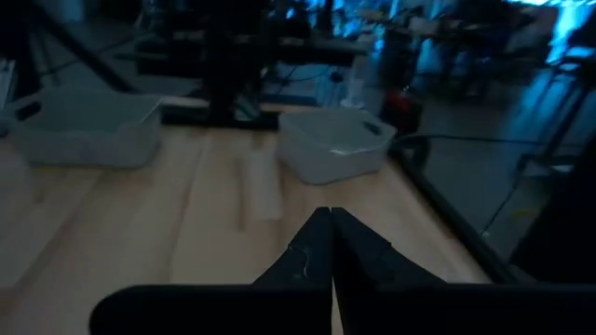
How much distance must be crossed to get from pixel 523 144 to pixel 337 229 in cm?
392.7

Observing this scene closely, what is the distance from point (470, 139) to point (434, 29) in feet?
6.411

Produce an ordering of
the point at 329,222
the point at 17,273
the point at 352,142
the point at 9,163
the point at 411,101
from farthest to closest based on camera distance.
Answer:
the point at 411,101
the point at 352,142
the point at 9,163
the point at 17,273
the point at 329,222

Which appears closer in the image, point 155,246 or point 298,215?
point 155,246

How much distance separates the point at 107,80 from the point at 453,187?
2294mm

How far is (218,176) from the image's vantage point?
502 millimetres

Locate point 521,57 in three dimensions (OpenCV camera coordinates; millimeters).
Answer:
(2783, -1407, 3747)

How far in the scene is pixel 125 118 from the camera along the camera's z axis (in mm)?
561

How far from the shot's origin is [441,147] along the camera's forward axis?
9.620 feet

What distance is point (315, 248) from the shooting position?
0.072 metres

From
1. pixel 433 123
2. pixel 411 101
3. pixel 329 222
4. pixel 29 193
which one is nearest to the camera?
pixel 329 222

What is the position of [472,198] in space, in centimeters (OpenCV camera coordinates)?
(124.7, 21.3, 216.8)

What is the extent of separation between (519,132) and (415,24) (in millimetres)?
2075

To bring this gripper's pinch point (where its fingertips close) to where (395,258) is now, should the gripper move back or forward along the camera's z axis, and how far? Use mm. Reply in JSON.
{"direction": "back", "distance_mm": 42}

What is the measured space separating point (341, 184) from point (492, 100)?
183.64 inches

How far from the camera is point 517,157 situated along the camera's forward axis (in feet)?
9.571

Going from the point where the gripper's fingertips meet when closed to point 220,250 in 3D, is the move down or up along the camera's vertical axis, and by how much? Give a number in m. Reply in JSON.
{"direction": "down", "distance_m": 0.079}

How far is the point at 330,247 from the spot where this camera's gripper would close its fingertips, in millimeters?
36

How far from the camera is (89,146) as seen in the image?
45.1 cm

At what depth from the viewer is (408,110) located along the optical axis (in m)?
2.752

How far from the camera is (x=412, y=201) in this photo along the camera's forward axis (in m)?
0.509

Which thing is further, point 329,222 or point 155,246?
point 155,246

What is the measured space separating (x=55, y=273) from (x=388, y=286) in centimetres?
37.8

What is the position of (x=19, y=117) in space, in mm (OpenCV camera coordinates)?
(-431, -79, 458)

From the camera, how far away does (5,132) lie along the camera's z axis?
0.523m

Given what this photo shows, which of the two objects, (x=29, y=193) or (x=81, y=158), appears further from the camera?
(x=81, y=158)

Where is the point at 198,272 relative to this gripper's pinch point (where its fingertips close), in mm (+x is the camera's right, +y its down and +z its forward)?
(-122, 95, 222)
